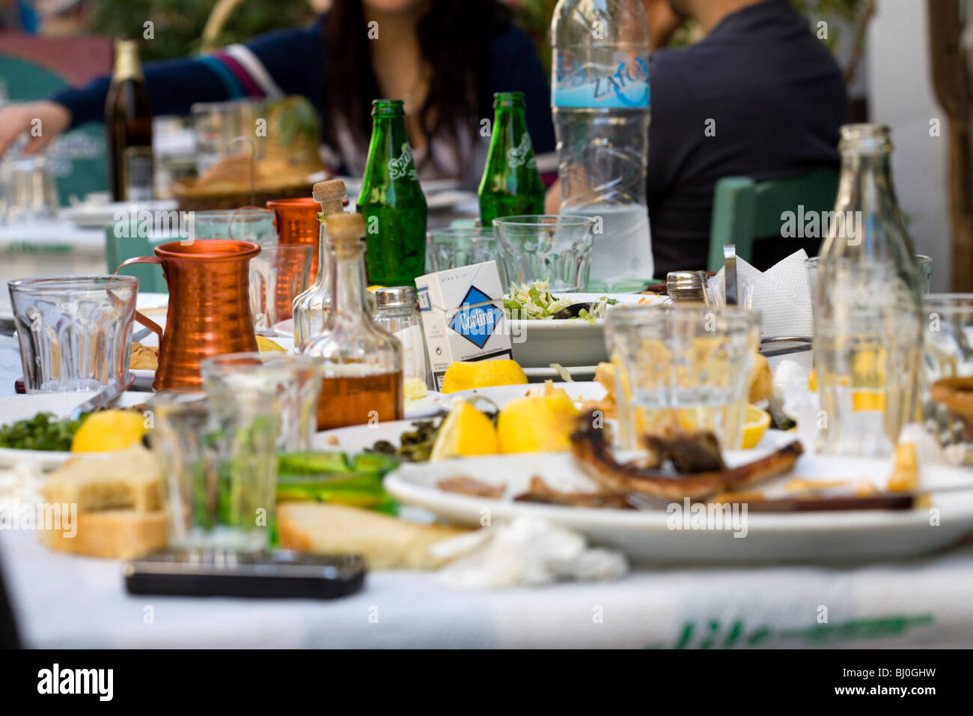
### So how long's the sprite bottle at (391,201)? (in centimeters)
Approximately 16.4 cm.

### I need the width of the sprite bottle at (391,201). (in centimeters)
Approximately 5.9 cm.

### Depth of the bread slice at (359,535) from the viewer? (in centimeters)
Approximately 83.8 cm.

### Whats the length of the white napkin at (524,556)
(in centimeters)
Approximately 9.5 cm.

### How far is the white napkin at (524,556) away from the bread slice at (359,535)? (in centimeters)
Approximately 8.4 cm.

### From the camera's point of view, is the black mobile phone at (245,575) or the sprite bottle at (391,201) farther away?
The sprite bottle.

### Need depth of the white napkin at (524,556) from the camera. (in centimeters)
Approximately 81.5 cm.

